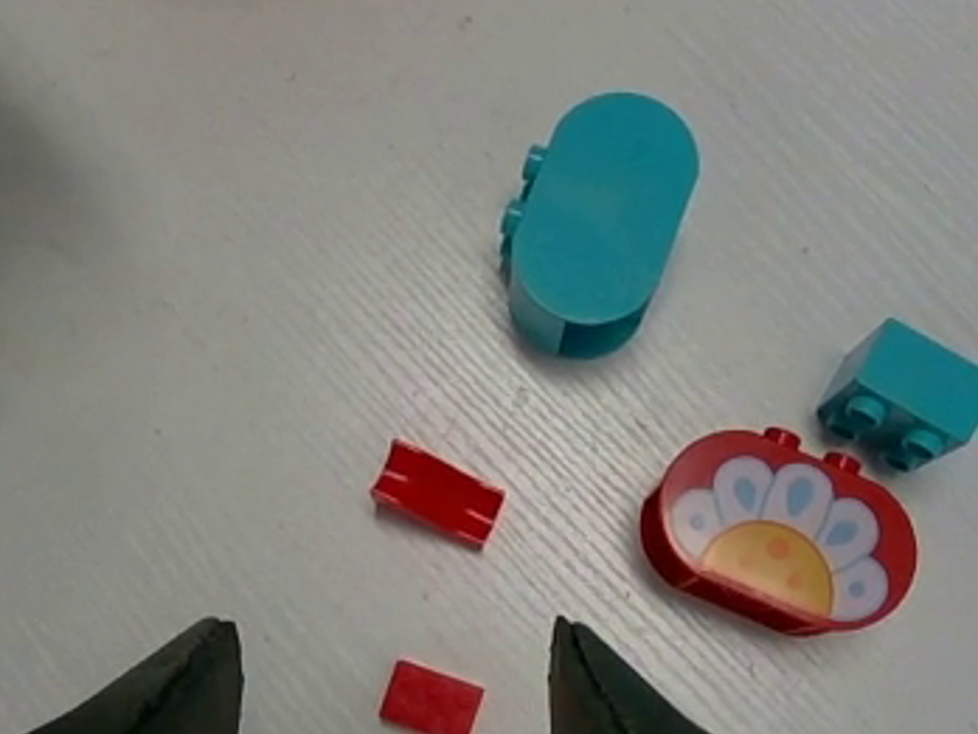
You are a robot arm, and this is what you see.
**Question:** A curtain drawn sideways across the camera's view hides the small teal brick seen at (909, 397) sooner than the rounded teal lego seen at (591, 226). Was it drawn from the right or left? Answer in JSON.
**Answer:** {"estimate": "right"}

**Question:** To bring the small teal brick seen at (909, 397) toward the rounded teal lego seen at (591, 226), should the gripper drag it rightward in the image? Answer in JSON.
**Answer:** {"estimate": "no"}

